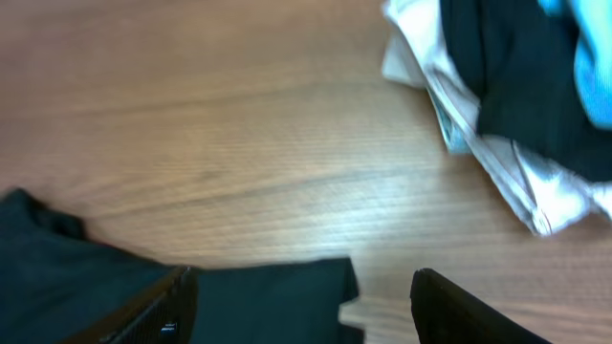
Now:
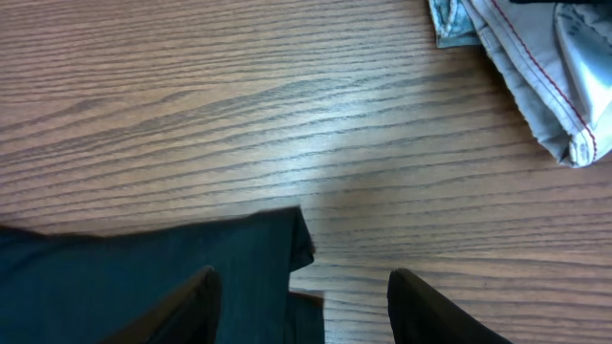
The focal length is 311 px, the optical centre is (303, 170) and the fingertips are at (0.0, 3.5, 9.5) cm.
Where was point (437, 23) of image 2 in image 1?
[446, 139]
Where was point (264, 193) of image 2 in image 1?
[326, 246]
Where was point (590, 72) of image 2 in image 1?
[535, 175]
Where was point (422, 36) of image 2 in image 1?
[437, 146]
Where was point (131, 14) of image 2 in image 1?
[247, 124]
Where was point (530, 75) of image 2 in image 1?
[503, 175]
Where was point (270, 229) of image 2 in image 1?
[328, 272]
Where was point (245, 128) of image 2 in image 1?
[316, 200]
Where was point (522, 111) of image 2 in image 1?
[505, 198]
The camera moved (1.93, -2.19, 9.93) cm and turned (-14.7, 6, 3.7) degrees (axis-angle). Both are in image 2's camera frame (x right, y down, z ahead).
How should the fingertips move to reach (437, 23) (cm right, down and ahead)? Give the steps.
In image 1: (446, 139)
Lens distortion: small
With the camera's turn undone = (446, 139) rotated by (14.7, -6, -3.7) degrees = (411, 49)
Shift in x = 411 - 437 = -26 px
Pixels from centre = 411 - 303 = 108 px
Depth = (focal length × move right - pixels from centre × move ahead) / shift = (311 × 1.93 - 108 × 9.93) / (-26) = (600.23 - 1072.44) / (-26) = -472.21 / (-26) = 18.2 cm
Right of the camera ≈ 7.9 cm
Down from the camera ≈ -8.7 cm
From the fingertips = (right, down, depth) - fingertips = (7.9, -8.7, 18.2) - (0.0, 3.5, 9.5) = (7.9, -12.2, 8.7) cm
Between the fingers? no
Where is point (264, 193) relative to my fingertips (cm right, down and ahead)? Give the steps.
In image 1: (326, 246)
Lens distortion: small
With the camera's turn undone = (326, 246) rotated by (14.7, -6, -3.7) degrees = (295, 164)
Shift in x = 295 - 264 = 31 px
Pixels from centre = 295 - 303 = -8 px
Depth = (focal length × move right - pixels from centre × move ahead) / shift = (311 × 1.93 - (-8) × 9.93) / 31 = (600.23 - (-79.44)) / 31 = 679.67 / 31 = 21.9 cm
Right of the camera = (x - centre x) × depth / focal length = (264 - 303) × 21.9 / 311 = -2.7 cm
Down from the camera = (y - centre y) × depth / focal length = (193 - 170) × 21.9 / 311 = 1.6 cm
From the fingertips = (right, down, depth) - fingertips = (-2.7, 1.6, 21.9) - (0.0, 3.5, 9.5) = (-2.7, -1.9, 12.4) cm
Between the fingers? no
